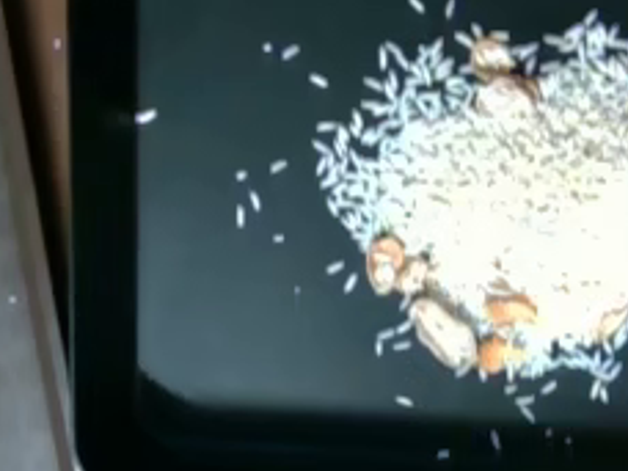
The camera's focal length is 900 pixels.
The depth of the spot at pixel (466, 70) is 0.29 m.
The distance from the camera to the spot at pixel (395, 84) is 0.29 m.
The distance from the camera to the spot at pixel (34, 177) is 0.30 m.
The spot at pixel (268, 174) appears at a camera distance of 0.30 m.
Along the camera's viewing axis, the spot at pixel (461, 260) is 0.29 m out.
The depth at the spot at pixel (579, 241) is 0.29 m.
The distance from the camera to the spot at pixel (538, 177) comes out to 0.29 m.
